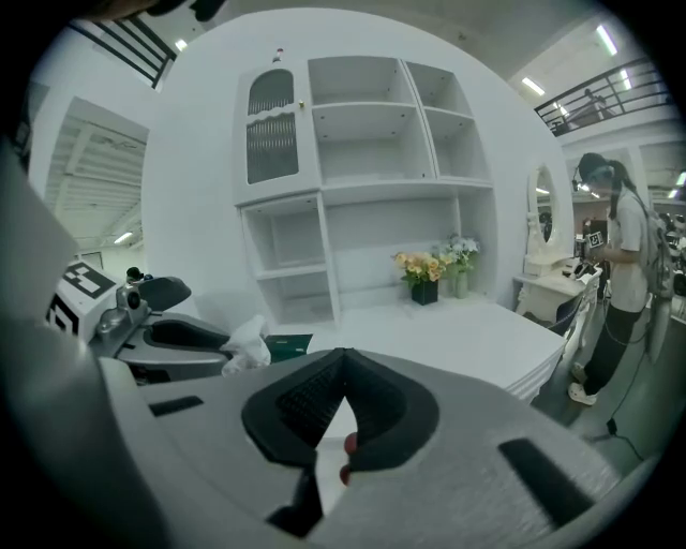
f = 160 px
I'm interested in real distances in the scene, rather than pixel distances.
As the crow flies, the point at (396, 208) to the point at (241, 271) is 0.88 metres.
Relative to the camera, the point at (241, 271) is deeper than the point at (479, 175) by 0.24 metres.
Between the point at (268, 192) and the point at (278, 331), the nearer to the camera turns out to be the point at (268, 192).
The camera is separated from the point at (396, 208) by 0.76 metres.
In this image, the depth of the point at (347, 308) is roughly 0.82 metres.
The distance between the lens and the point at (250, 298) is 0.82 metres.
